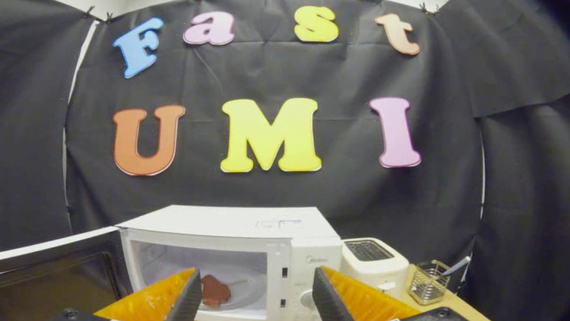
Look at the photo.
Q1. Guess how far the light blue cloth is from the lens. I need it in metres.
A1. This image doesn't seem to have a light blue cloth in it.

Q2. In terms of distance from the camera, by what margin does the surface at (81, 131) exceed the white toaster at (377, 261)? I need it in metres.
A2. About 0.256m

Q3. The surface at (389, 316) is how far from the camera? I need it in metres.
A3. About 0.077m

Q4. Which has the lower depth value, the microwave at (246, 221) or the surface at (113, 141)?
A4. The microwave at (246, 221)

